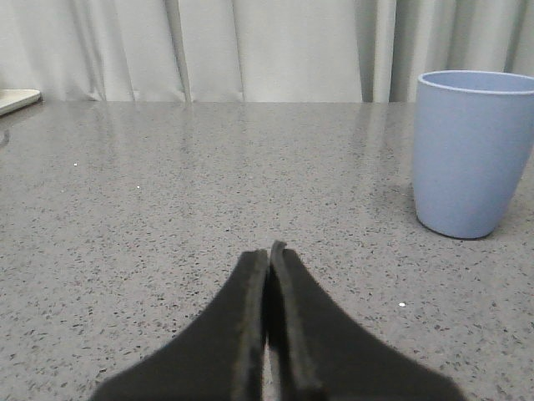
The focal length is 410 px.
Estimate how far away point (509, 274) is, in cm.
25.3
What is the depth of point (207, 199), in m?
0.350
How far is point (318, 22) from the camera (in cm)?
61.9
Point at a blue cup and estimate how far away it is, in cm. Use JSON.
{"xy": [473, 139], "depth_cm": 25.0}
